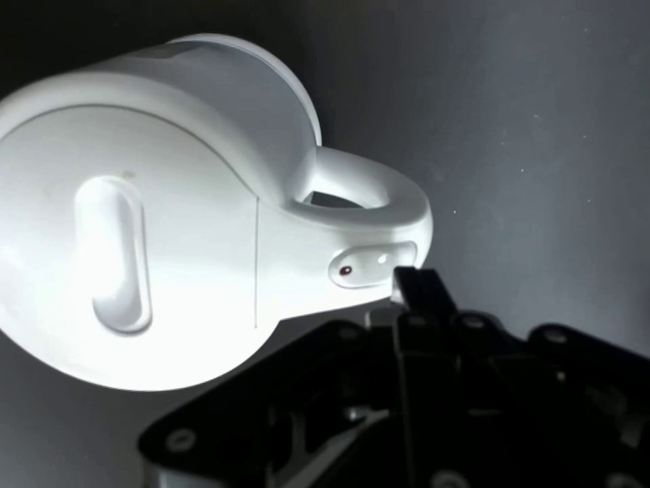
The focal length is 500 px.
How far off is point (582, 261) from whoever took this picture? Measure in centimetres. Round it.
I'd estimate 37 centimetres.
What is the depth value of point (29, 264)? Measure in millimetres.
176 millimetres, roughly.
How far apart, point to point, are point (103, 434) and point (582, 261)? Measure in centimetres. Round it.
~43 centimetres
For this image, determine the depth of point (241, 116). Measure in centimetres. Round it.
Around 18 centimetres.
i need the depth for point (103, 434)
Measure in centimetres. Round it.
It's about 45 centimetres away.
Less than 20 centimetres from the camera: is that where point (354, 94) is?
No.
